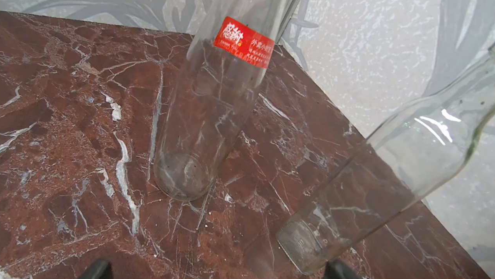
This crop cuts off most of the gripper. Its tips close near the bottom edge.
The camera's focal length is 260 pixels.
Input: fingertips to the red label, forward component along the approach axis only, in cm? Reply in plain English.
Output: The red label is 11.6 cm ahead.
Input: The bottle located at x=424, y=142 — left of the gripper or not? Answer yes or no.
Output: No
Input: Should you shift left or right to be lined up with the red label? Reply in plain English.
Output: For the red label, it's right.
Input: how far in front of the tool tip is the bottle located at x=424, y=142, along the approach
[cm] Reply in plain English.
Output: Around 9.7 cm to go.
